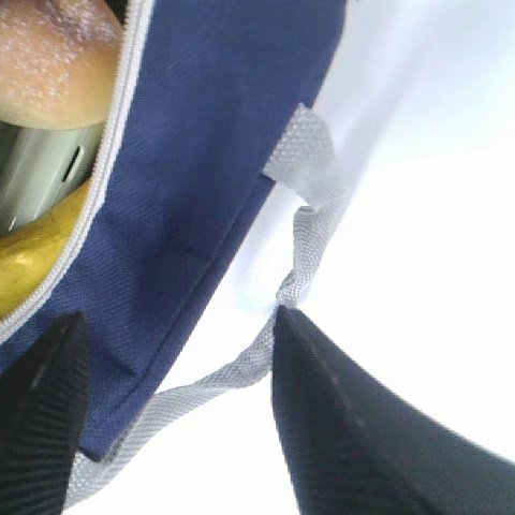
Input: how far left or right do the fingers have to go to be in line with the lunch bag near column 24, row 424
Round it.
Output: 0.02 m to the left.
